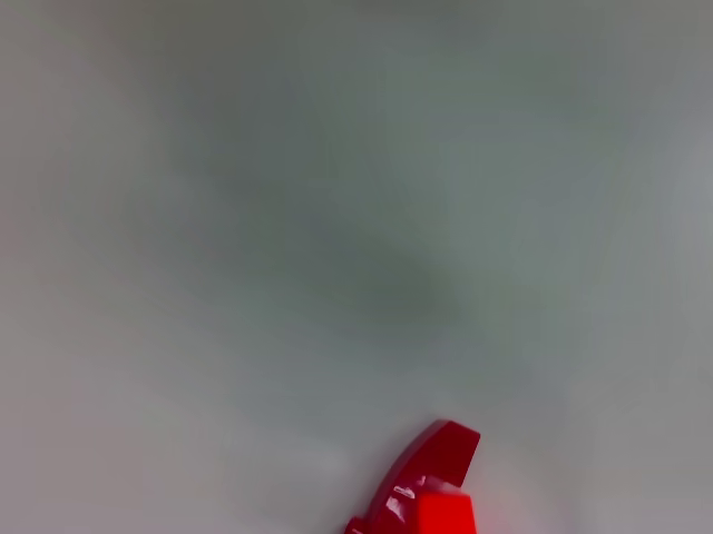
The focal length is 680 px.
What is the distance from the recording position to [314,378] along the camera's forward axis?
200mm

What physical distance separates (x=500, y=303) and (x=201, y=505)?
0.347 feet

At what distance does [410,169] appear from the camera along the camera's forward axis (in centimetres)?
21.5

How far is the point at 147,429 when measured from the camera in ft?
0.631

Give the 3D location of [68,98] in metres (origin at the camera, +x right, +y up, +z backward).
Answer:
(-0.085, 0.052, -0.207)

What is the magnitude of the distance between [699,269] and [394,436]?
0.112 metres

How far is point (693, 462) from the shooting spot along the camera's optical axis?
207mm

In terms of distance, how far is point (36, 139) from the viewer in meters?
0.204

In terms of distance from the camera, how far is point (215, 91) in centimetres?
21.3

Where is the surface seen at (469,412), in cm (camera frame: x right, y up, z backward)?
(3.6, -4.2, -20.3)

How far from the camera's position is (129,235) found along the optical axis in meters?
0.202

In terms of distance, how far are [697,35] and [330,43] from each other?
5.11 inches

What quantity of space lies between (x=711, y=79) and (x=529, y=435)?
140 mm

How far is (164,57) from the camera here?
21.3cm

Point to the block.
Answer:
(445, 517)
